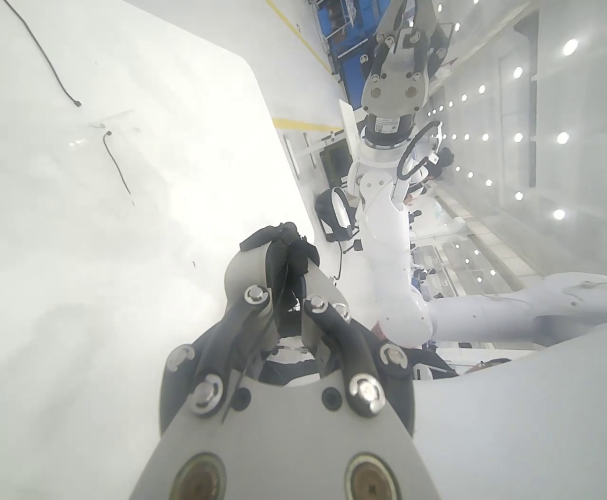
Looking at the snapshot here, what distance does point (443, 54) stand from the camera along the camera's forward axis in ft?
0.708

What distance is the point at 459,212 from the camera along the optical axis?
5.668 meters

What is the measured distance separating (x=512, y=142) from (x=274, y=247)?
706.8cm

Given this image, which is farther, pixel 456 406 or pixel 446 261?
pixel 446 261

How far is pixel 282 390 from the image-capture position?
62 mm

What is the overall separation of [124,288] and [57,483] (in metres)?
0.169

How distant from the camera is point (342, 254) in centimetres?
312.3

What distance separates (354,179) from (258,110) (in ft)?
1.415

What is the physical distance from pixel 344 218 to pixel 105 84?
2504 mm

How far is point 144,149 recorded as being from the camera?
0.305m

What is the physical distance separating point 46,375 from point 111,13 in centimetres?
46.2

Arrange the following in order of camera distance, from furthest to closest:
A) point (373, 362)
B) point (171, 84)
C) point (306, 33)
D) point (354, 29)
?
point (354, 29) → point (306, 33) → point (171, 84) → point (373, 362)

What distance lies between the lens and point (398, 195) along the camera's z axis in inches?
13.42

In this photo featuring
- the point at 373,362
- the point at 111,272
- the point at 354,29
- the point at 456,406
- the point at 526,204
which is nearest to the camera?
the point at 373,362

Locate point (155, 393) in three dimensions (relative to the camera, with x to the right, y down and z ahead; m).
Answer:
(-0.165, 0.176, 0.255)

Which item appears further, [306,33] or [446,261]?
[446,261]

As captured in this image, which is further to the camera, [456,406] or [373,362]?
[456,406]

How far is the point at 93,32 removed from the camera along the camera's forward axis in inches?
10.89

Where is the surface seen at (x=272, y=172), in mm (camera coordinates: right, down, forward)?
(-58, -227, 625)

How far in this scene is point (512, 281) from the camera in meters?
4.723

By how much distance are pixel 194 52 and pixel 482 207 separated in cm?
742.9

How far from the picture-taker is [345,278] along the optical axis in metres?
3.119

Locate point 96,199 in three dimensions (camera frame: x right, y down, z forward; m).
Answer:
(-0.227, -0.057, 0.245)
